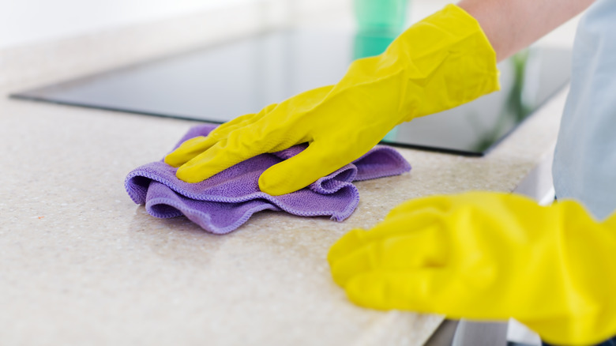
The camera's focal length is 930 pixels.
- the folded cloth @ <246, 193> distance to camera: 69 centimetres
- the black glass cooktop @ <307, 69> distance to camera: 115 centimetres
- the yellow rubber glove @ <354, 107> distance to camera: 71 centimetres
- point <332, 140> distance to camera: 70 centimetres
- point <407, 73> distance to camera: 74 centimetres
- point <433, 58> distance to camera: 75 centimetres
